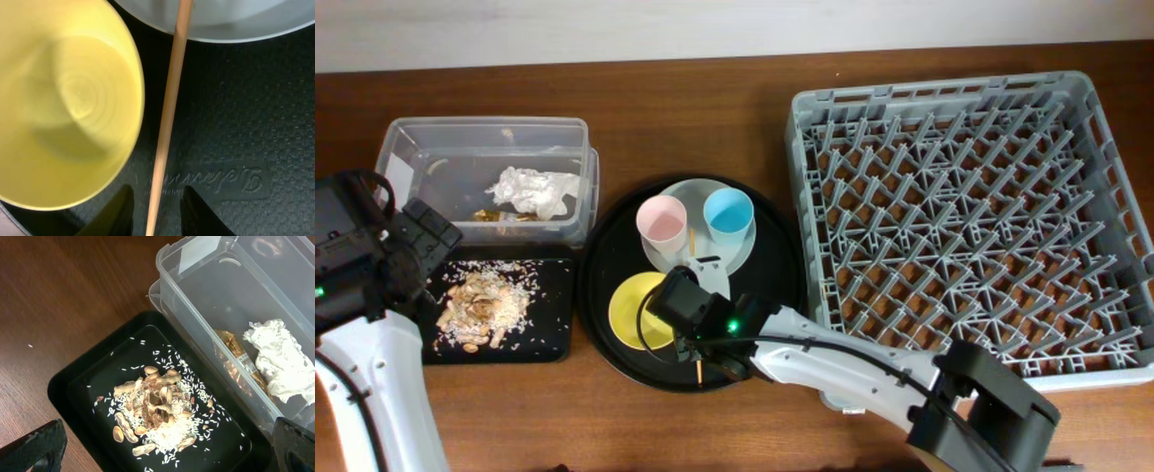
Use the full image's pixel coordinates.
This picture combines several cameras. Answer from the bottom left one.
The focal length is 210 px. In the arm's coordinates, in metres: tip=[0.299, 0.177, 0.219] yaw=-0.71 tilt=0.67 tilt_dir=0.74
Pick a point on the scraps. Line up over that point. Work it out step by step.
Scraps: at (153, 407)
Spot straight below the gripper: (156, 409)
Error right in the picture ≈ -0.003 m
Error up in the picture ≈ 0.002 m
Picture right, in the arm's axes = (cos(yaw), sin(yaw)) = (cos(-0.71), sin(-0.71)) = (0.758, -0.652)
Picture up, in the arm's axes = (-sin(yaw), cos(yaw)) = (0.652, 0.758)
Move = error right × picture right + error up × picture up = -0.003 × (0.758, -0.652) + 0.002 × (0.652, 0.758) = (-0.001, 0.003) m
Target = tip + move = (0.299, 0.177) + (-0.001, 0.003) = (0.298, 0.180) m
Distance to move = √((-0.001)² + 0.003²) = 0.003 m
Already lined up (within 0.02 m)? 0.003 < 0.02, so yes
